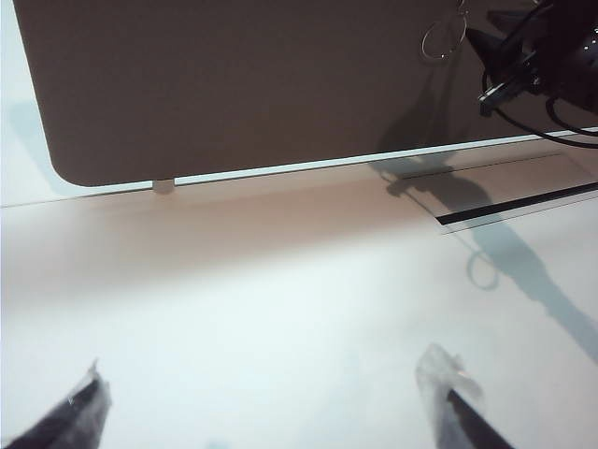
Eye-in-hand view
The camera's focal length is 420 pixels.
Q: Between the surface at x=499, y=219 and the surface at x=345, y=152, what's the distance?
A: Straight-line distance, the surface at x=499, y=219 to the surface at x=345, y=152: 23.5 cm.
Q: Between the surface at x=575, y=175 and the surface at x=527, y=139, what's the distance?
A: Straight-line distance, the surface at x=575, y=175 to the surface at x=527, y=139: 10.3 cm.
Q: Between the surface at x=103, y=133 and the surface at x=11, y=148, what's the distance?
A: Straight-line distance, the surface at x=103, y=133 to the surface at x=11, y=148: 16.7 cm.
Q: Which is the more faraway one, the surface at x=103, y=133 or the surface at x=575, y=175?
A: Between the surface at x=575, y=175 and the surface at x=103, y=133, the one that lies farther from the camera is the surface at x=575, y=175.
Q: Relative to the camera, is the surface at x=11, y=148 farther off than the surface at x=527, y=139? Yes or no?
A: No
